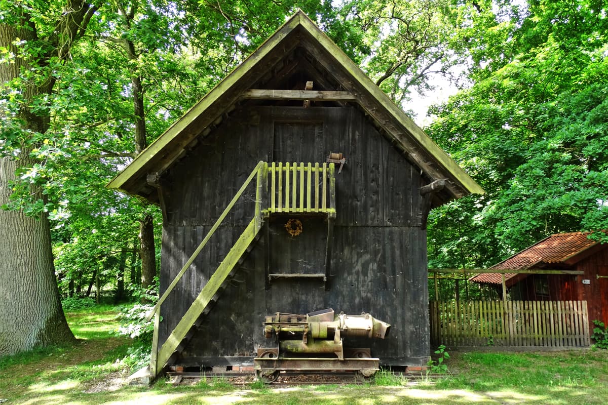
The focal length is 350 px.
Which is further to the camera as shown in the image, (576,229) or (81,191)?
(576,229)

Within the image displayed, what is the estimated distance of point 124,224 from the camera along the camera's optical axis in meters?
16.1

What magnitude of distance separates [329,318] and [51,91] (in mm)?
10133

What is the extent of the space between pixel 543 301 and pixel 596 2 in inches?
459

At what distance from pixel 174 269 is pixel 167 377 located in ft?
6.92

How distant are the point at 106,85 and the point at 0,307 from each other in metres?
6.30

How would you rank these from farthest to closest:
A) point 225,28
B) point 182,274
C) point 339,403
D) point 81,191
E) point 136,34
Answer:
point 225,28 → point 136,34 → point 81,191 → point 182,274 → point 339,403

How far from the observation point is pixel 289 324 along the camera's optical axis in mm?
6727

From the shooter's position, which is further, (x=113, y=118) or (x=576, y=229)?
(x=576, y=229)

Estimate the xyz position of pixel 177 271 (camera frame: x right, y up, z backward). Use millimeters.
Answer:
(-2708, -1476, -7473)

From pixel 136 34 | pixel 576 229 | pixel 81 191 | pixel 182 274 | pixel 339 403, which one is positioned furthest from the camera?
pixel 576 229

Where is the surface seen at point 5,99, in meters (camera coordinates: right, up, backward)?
(-6.62, 2.28, -7.77)

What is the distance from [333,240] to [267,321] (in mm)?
2168

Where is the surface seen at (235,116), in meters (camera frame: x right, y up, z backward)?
(-1.55, 1.94, -7.91)

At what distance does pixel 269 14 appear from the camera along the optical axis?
1197 centimetres

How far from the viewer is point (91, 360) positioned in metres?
8.53

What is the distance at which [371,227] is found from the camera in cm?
773

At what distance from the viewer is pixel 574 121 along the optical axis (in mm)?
11273

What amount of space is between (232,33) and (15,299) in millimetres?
10294

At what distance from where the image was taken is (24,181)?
7.99 m

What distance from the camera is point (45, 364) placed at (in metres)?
8.10

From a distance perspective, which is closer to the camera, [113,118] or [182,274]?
[182,274]

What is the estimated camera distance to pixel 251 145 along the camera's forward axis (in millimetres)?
7895
